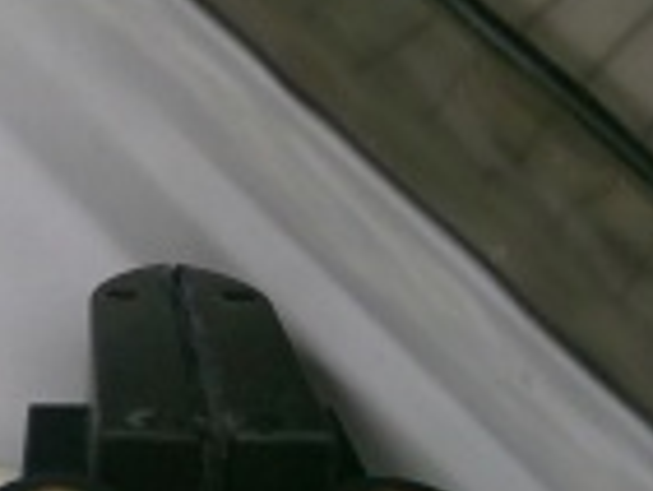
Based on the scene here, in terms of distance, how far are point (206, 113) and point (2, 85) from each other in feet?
0.08

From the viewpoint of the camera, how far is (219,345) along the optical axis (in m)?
0.08

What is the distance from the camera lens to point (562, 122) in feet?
0.35

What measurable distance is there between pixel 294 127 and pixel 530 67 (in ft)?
0.11

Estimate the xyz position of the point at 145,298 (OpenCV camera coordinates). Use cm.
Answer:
(-1.6, 0.5, 8.9)

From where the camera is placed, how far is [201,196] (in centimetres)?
12.2

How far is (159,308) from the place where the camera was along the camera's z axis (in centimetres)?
8.8

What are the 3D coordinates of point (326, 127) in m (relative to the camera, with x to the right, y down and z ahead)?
(-0.001, -0.015, 0.131)

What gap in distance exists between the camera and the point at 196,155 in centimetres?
12.4

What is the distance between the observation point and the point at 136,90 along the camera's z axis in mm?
125

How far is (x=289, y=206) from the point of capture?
12.5cm

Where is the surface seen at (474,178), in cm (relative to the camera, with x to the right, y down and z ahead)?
(1.6, -0.7, 12.0)

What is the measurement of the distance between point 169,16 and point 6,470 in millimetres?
62

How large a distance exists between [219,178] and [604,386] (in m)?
0.05

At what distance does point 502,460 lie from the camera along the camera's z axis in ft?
0.40

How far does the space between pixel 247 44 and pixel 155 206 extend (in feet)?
0.09

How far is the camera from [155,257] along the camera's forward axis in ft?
0.39
